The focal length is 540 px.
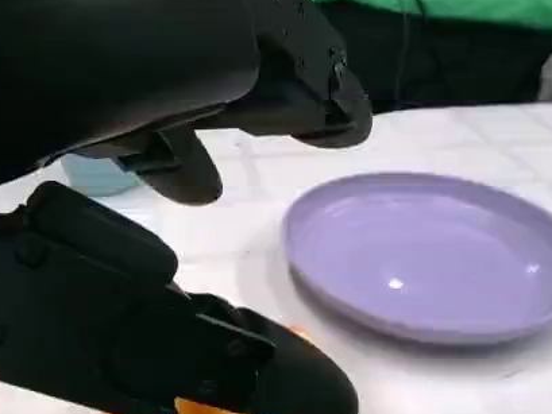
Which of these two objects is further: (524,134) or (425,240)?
(524,134)

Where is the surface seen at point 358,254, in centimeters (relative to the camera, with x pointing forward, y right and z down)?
(38.3, 5.9, 3.4)

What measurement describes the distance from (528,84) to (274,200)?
0.775 metres

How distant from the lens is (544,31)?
0.987 metres

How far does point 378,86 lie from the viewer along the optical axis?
0.997 m

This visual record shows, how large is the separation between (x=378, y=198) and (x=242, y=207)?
0.374 ft

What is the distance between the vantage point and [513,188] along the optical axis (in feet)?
1.620

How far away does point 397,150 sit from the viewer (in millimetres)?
575

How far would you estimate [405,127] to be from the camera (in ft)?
2.092

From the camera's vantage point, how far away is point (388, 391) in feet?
0.903

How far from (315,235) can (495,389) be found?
16.5 centimetres

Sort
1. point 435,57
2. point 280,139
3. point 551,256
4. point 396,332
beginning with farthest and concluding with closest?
point 435,57, point 280,139, point 551,256, point 396,332

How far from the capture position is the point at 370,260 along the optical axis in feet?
1.239

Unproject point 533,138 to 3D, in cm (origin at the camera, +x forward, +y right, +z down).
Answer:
(61.0, 29.3, -7.8)

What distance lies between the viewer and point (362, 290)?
34.8 centimetres

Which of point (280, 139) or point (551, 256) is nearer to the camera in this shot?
point (551, 256)

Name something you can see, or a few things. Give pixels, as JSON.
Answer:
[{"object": "empty purple plate", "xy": [436, 325]}]

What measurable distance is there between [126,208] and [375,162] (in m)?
0.251
